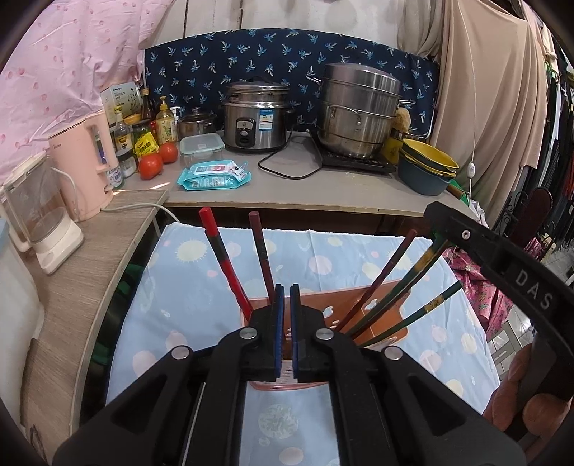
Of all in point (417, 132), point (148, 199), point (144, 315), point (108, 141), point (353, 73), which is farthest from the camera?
point (417, 132)

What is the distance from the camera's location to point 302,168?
0.701 m

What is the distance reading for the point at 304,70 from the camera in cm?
77.5

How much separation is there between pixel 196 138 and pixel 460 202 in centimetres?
104.2

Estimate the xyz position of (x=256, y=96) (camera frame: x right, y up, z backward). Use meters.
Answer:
(-0.103, 0.454, -0.630)

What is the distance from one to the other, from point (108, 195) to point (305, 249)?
52.6 cm

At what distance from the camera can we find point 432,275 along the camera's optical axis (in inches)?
16.60

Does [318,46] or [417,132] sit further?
[417,132]

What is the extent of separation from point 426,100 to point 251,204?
964mm

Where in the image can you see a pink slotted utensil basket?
(395, 321)

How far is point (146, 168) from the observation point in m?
0.564

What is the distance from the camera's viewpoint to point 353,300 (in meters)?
0.223

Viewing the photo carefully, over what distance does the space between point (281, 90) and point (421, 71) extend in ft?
2.388

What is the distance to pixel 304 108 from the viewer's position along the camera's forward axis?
3.045 ft

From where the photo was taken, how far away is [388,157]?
832mm

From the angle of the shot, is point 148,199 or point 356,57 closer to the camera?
point 148,199

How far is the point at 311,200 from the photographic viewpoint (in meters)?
0.555

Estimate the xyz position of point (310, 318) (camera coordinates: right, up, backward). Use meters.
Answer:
(0.010, -0.036, -0.088)

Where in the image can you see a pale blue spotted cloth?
(201, 287)
